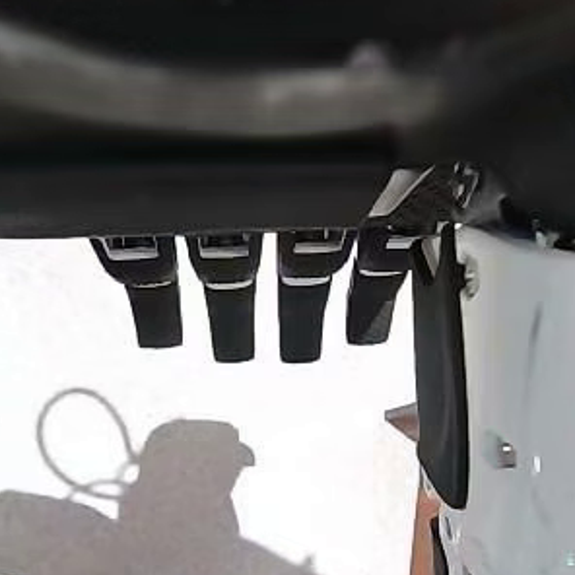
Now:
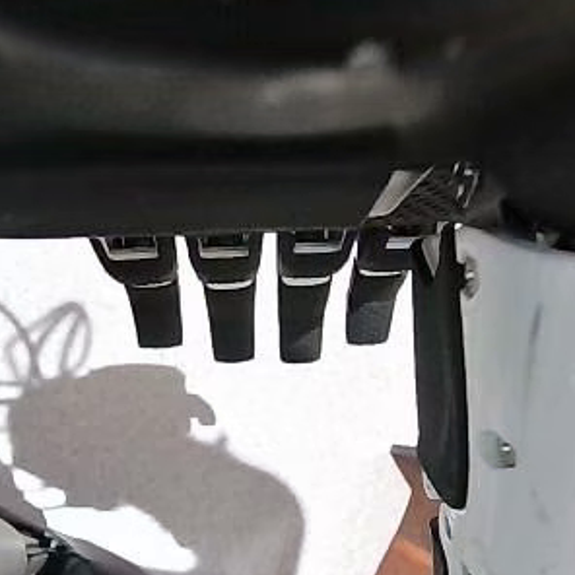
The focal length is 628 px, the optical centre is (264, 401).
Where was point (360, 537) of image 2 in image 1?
[380, 509]
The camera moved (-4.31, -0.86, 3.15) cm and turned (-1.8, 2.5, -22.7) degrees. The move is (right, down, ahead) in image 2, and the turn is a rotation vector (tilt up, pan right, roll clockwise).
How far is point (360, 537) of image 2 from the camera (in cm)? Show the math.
Same point in image 1: (380, 509)
Lens distortion: small
With the camera's turn undone = (380, 509) rotated by (1.8, -2.5, 22.7) degrees = (306, 519)
Parallax in x = 306 - 360 = -54 px
Pixels from centre = 306 - 264 = 42 px
Depth = (focal length * move right - pixels from centre * move ahead) / parallax = (628 * (-4.31) - 42 * 3.15) / (-54) = (-2706.68 - 132.3) / (-54) = -2838.98 / (-54) = 52.6 cm
